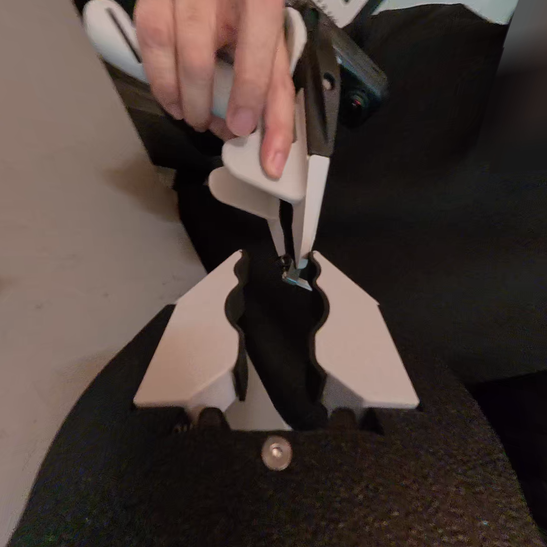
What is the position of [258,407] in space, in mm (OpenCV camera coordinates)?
(-13, 113, 210)

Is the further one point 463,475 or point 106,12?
point 106,12

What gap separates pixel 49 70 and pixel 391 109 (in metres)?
0.34

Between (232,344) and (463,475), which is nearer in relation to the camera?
(463,475)

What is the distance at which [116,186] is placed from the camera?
23.7 centimetres

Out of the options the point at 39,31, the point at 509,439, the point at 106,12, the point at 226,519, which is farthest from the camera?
the point at 39,31

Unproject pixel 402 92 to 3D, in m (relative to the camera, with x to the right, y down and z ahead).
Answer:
(0.122, -0.172, 0.241)

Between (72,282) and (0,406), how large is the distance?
0.252 ft

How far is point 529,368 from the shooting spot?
0.22 m

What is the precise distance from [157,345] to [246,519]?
0.05 metres

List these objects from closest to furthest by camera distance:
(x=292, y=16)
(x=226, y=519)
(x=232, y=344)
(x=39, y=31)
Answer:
(x=226, y=519)
(x=232, y=344)
(x=292, y=16)
(x=39, y=31)

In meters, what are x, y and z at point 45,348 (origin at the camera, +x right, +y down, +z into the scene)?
(-0.130, 0.043, 0.145)

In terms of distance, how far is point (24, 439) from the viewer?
12.2 centimetres

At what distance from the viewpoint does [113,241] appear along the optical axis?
20.6 centimetres

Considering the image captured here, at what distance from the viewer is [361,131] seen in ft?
0.85

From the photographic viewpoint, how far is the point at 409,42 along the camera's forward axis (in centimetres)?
24.2

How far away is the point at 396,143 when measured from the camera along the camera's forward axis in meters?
0.24

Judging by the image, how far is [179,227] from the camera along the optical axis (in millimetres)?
261

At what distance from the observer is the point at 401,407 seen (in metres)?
0.06

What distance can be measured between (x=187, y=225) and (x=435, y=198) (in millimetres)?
251

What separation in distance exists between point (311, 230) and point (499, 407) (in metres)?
0.26

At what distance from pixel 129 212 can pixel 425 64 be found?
302 millimetres

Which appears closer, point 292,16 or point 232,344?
point 232,344
